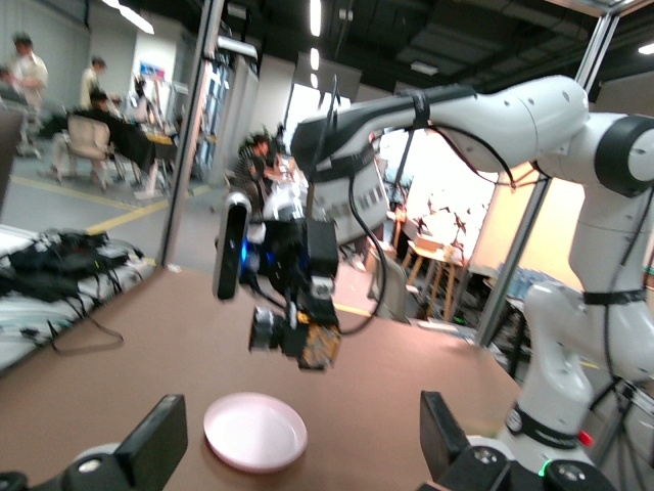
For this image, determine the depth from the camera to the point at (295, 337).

approximately 42.2 cm

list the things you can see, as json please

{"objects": ["robot arm", "robot gripper", "plate", "brown table", "black cables", "metal frame posts", "people", "office chair", "wooden stool or small table", "ceiling lights"]}

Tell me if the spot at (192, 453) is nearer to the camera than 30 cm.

nope

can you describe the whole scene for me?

a big white robot arm with black bands reaches over a brown tabletop where a round, pale dish sits, and dark gripper parts poke in along the bottom edge. black cables are piled on a white surface at the left. behind the metal frame posts there's an open workspace with people, chairs, desks and yellow lines on the floor.

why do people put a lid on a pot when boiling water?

the lid traps heat and steam, so the water boils faster and uses less energy.

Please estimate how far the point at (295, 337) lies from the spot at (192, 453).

approximately 37.6 cm

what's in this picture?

a white robot arm with a gripper hangs over a brown table in a busy lab-like room, with people working in the background.

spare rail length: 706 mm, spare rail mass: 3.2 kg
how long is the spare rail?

the spare rail is 706 mm long.

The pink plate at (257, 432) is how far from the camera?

approximately 71.4 cm

